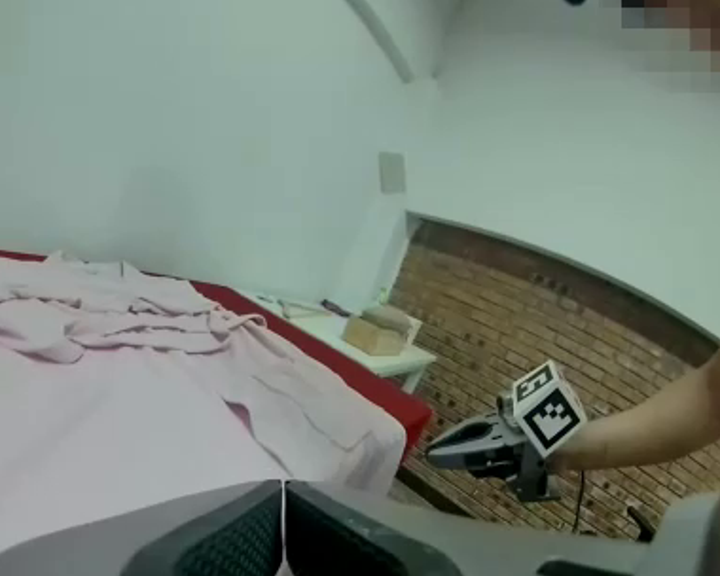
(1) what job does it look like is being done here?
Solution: handling or folding pink cloth
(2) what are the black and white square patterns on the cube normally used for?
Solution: tracking position with a camera
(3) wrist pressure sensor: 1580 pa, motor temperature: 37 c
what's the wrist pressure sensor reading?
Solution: 1580 pa
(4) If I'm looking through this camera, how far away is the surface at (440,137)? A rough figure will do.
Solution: 161cm
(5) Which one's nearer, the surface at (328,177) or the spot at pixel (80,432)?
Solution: The spot at pixel (80,432)
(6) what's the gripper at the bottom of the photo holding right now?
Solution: it doesn't look like it's clearly holding anything, though the pink cloth is right behind it.
